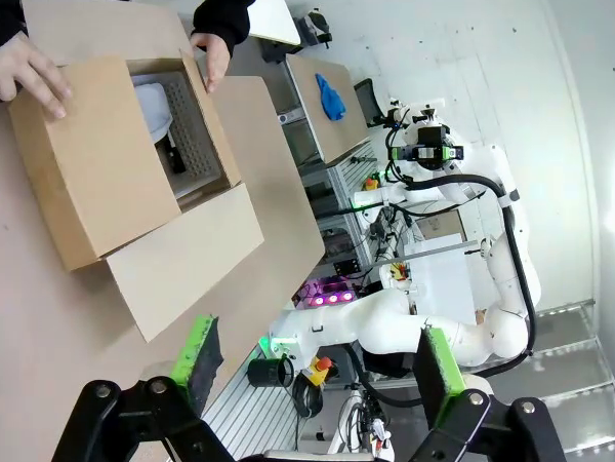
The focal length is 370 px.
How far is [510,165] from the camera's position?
9.716 feet

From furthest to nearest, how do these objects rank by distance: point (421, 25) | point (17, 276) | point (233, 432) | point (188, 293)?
point (421, 25) > point (233, 432) > point (188, 293) > point (17, 276)

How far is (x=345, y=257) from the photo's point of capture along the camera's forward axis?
2.127m

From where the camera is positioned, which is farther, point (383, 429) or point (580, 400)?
point (580, 400)

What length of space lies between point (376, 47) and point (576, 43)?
69.97 inches

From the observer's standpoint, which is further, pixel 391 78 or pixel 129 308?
pixel 391 78

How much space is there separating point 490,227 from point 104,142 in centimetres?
345.1

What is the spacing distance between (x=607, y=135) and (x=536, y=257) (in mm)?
1451

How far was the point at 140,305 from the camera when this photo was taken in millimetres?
428

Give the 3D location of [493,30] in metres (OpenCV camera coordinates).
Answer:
(1.599, -1.720, 2.583)

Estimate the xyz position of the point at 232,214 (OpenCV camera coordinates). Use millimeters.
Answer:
(-131, -30, 639)

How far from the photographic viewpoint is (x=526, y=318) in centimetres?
74.9

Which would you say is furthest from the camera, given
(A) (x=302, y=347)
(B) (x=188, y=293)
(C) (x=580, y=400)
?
(C) (x=580, y=400)

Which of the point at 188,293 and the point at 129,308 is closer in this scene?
the point at 129,308

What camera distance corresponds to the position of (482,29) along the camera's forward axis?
2621 mm

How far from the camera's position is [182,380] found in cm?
10.1

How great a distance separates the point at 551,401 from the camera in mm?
2384

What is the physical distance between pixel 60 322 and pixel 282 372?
2.105ft

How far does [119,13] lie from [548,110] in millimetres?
3299

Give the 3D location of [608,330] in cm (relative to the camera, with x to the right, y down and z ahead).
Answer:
(283.1, 90.9, 257.4)

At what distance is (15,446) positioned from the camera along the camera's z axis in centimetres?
29.5

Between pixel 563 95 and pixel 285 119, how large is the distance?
8.200 feet

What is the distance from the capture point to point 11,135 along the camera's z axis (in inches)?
15.30
